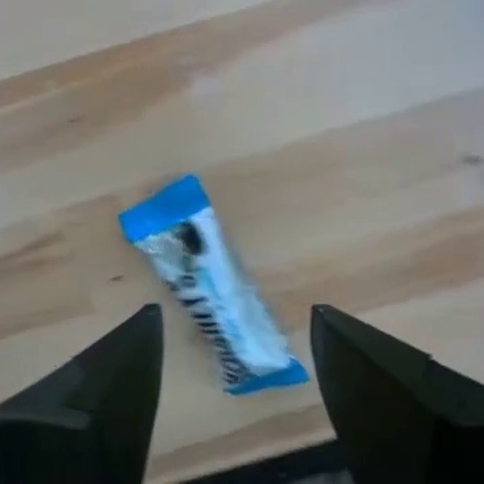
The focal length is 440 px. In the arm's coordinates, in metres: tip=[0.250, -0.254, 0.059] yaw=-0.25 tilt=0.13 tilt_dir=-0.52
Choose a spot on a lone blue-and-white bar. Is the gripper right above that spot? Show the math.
Lone blue-and-white bar: pixel (215, 303)
Spot straight below the gripper: (211, 249)
Error right in the picture: about 0.001 m
Error up in the picture: about -0.020 m
Picture right, in the arm's axes = (cos(yaw), sin(yaw)) = (cos(-0.25), sin(-0.25)) = (0.969, -0.247)
Picture up, in the arm's axes = (-sin(yaw), cos(yaw)) = (0.247, 0.969)
Move = error right * picture right + error up * picture up = 0.001 * (0.969, -0.247) + (-0.020) * (0.247, 0.969) = (-0.004, -0.020) m
New position = tip + move = (0.250, -0.254) + (-0.004, -0.020) = (0.246, -0.274) m
Length of the move = sqrt((-0.004)^2 + (-0.020)^2) = 0.02040 m
Lined up (within 0.02 m)? 0.02040 >= 0.02, so no
